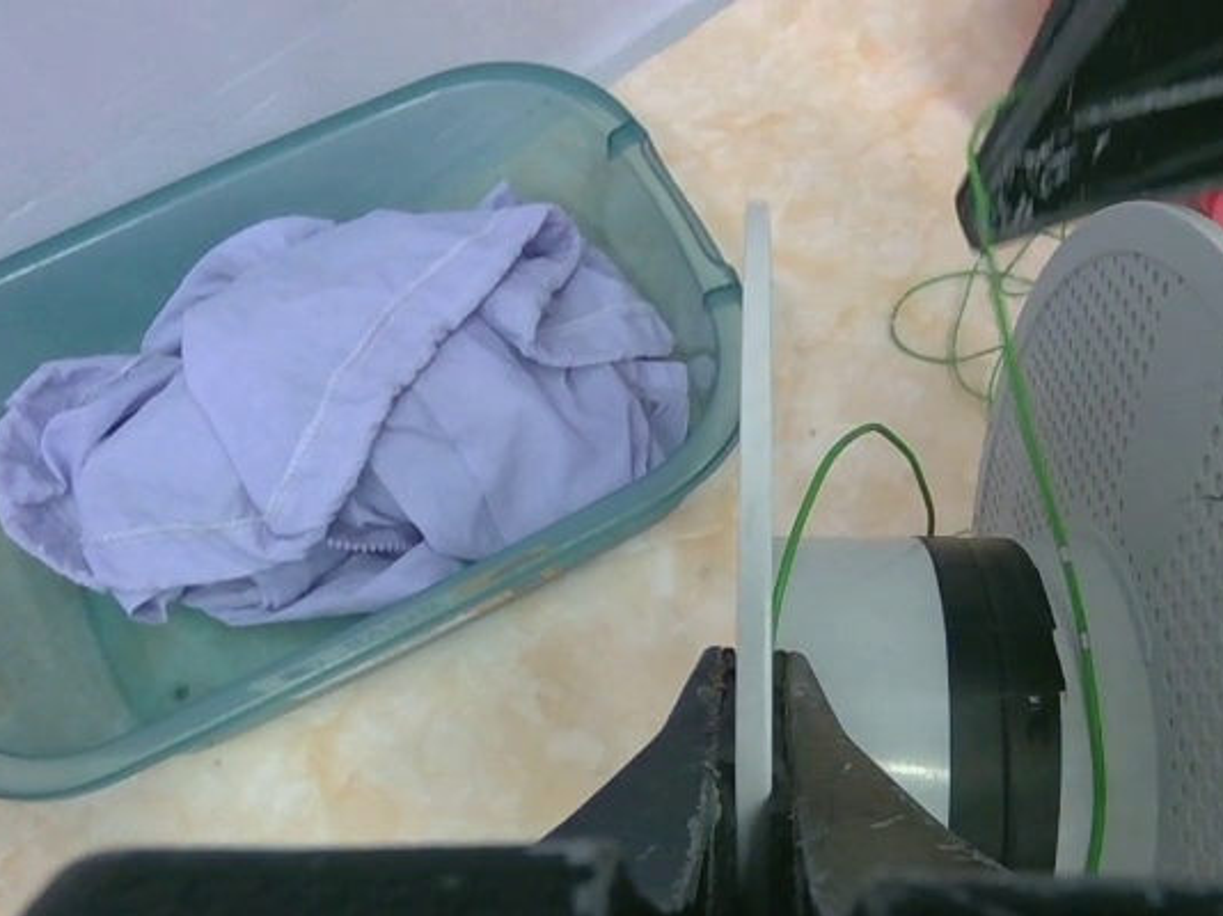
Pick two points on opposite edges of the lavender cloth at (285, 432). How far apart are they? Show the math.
Actual size ~ 27.9 cm
Edge pixels: (37, 557), (615, 268)
Size in pixels = sqrt((615 - 37)**2 + (557 - 268)**2) = 646 px
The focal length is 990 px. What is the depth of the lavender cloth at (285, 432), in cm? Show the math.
Distance = focal length * actual size / size in pixels = 990 * 27.9 / 646 = 42.8 cm
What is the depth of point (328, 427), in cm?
39.7
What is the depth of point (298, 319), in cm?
40.5
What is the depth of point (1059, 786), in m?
0.15
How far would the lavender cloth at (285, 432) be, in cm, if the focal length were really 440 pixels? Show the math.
Distance = focal length * actual size / size in pixels = 440 * 27.9 / 646 = 19.0 cm
